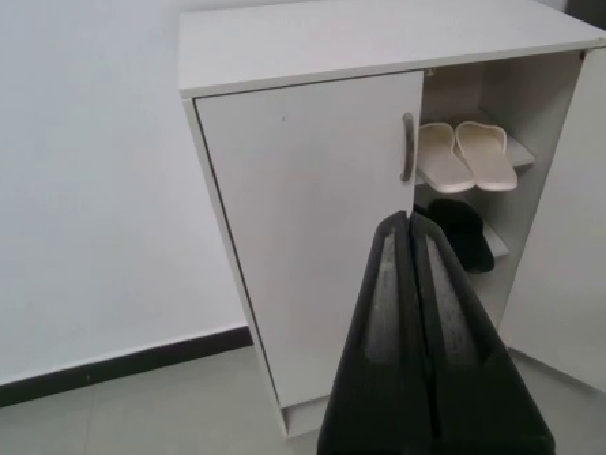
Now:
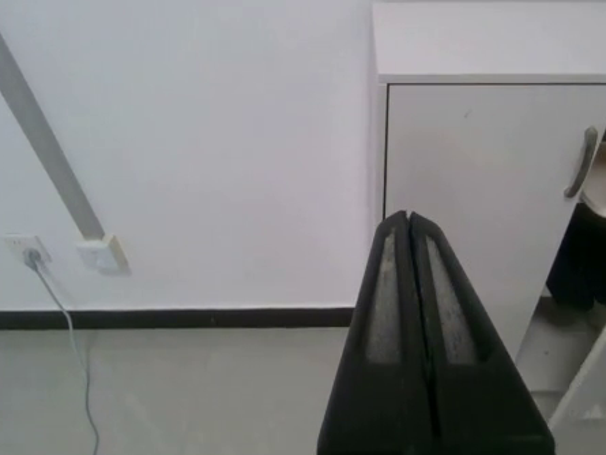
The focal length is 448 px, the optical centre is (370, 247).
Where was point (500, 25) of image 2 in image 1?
[309, 24]
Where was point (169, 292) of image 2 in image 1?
[26, 357]
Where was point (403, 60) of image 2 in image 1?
[205, 72]
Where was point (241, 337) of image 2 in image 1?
[126, 385]
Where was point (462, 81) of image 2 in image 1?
[268, 85]
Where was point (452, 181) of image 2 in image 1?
[288, 185]
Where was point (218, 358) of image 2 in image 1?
[103, 415]
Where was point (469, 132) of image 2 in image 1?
[290, 135]
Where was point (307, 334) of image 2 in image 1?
[199, 365]
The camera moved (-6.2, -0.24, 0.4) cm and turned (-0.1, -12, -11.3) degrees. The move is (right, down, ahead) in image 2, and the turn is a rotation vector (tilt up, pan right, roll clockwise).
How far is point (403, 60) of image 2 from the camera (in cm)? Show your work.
Match in image 1: (205, 72)
Lens distortion: small
With the camera's turn undone = (205, 72) rotated by (0.1, 12, 11.3) degrees = (340, 60)
Shift in x = 340 − 403 = -63 px
Pixels from centre = 340 − 370 = -30 px
Depth = (focal length × move right − pixels from centre × move ahead) / shift = (448 × (-6.2) − (-30) × 0.4) / (-63) = (-2777.6 − (-12)) / (-63) = -2765.6 / (-63) = 43.9 cm
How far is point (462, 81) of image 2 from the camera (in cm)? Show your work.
Match in image 1: (268, 85)
Lens distortion: small
With the camera's turn undone = (268, 85) rotated by (0.1, 12, 11.3) degrees = (396, 80)
Shift in x = 396 − 462 = -66 px
Pixels from centre = 396 − 370 = 26 px
Depth = (focal length × move right − pixels from centre × move ahead) / shift = (448 × (-6.2) − 26 × 0.4) / (-66) = (-2777.6 − 10.4) / (-66) = -2788 / (-66) = 42.2 cm
